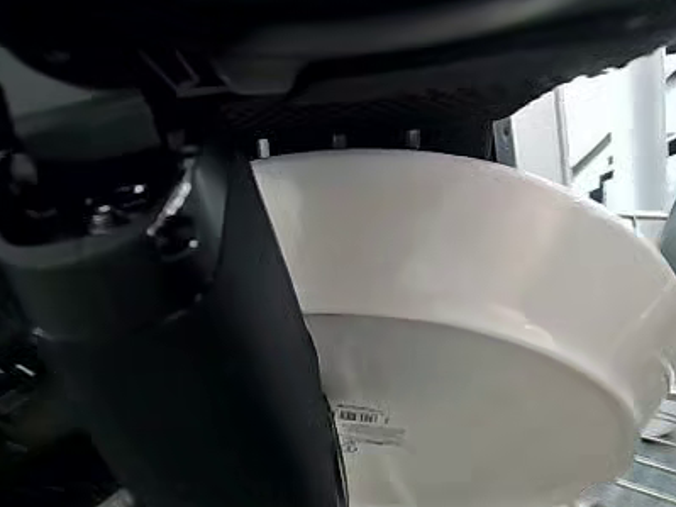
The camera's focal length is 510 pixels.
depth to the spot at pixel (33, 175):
2.1 in
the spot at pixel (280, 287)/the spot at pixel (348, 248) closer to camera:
the spot at pixel (280, 287)
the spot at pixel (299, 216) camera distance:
4.3 in
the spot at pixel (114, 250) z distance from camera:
1.9 in
